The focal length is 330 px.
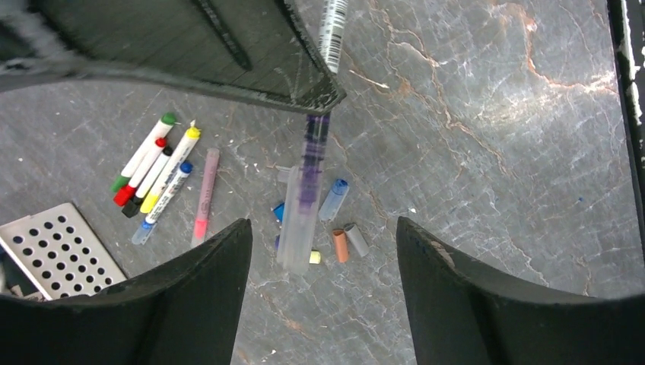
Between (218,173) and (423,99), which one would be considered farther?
(218,173)

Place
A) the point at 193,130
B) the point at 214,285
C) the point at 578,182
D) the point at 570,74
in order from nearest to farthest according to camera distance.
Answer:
the point at 214,285 < the point at 570,74 < the point at 578,182 < the point at 193,130

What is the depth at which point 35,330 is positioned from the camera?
4.3 centimetres

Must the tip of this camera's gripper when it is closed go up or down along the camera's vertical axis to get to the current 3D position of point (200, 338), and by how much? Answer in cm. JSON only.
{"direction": "down", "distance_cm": 2.4}

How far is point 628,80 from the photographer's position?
222 millimetres

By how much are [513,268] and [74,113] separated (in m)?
0.462

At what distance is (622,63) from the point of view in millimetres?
219

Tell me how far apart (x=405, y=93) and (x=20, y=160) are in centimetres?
44.9

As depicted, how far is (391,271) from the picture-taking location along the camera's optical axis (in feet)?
1.051

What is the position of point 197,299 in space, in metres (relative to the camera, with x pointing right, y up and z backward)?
(-0.035, -0.031, -0.087)

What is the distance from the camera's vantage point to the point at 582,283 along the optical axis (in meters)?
0.280

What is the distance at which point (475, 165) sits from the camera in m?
0.266

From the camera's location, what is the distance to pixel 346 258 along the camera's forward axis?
0.319 m

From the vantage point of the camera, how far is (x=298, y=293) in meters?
0.359

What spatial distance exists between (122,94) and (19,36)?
0.292m

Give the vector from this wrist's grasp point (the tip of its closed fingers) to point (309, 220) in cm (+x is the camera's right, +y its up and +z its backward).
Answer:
(-0.6, 0.3, 1.0)

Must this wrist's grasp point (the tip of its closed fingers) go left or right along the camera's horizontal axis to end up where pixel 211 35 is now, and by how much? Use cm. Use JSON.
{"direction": "left", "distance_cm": 3.2}

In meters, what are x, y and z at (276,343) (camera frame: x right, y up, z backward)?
(-0.062, -0.193, -0.396)

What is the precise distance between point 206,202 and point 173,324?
0.274 metres

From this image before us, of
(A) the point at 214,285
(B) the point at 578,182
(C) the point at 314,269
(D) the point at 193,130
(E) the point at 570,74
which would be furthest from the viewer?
(C) the point at 314,269

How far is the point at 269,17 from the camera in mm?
104

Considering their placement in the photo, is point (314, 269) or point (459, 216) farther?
point (314, 269)

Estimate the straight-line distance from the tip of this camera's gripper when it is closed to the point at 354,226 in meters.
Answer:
0.160

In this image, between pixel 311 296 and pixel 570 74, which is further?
pixel 311 296

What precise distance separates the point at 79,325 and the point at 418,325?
101mm

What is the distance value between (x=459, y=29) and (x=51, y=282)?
1.482 feet

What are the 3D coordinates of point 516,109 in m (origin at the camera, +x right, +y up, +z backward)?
(0.141, 0.056, -0.244)
